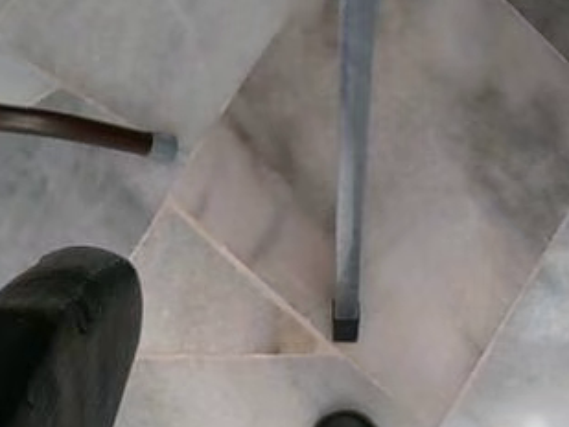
Does the camera see the point at column 444, row 137 at a greater distance than the point at column 359, row 98? Reply YES or NO. -> YES
how about the point at column 65, row 385, is it farther than 3 cm from the camera
Reply YES or NO. -> YES
If I drew a straight line from the point at column 359, row 98 to the point at column 435, row 52, how long would it be? -> About 26.1 cm
